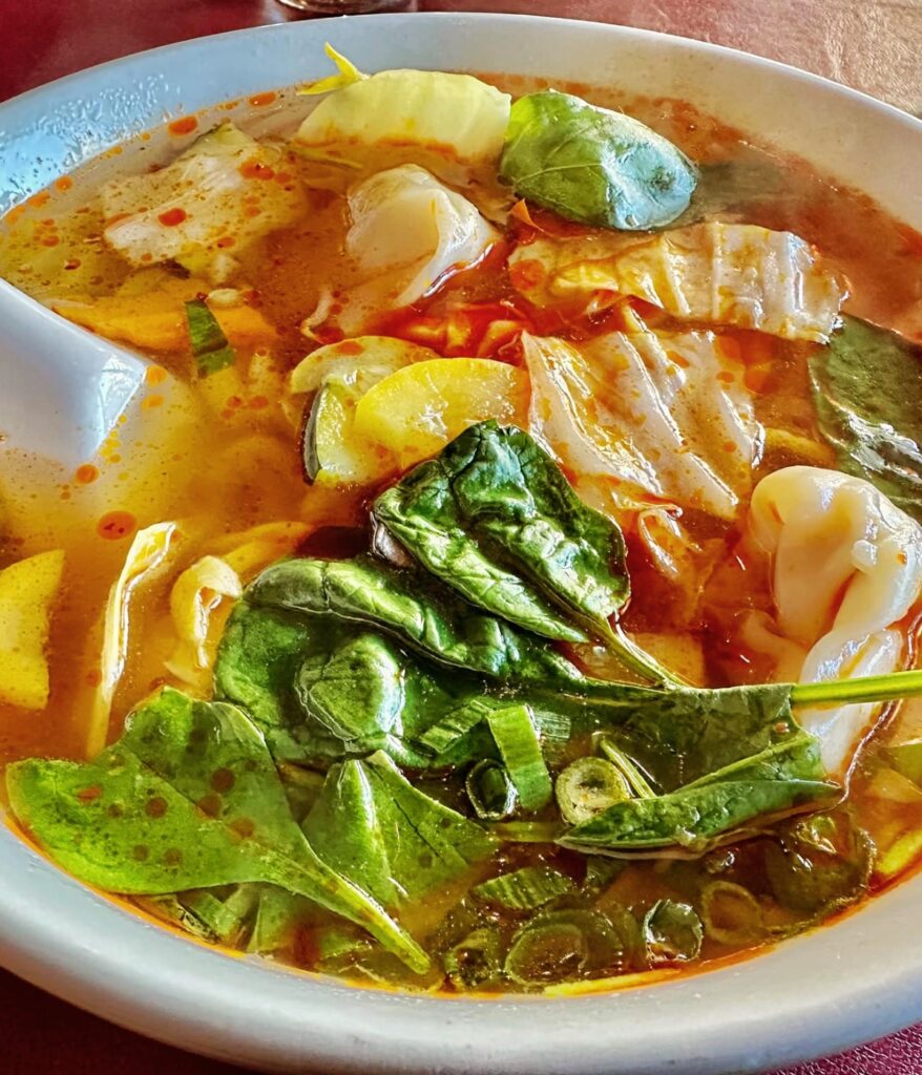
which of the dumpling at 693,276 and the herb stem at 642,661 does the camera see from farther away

the dumpling

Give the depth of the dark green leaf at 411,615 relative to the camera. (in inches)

~8.8 inches

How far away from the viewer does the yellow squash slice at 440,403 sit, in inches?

~10.2 inches

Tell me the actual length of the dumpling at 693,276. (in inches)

~2.6 inches

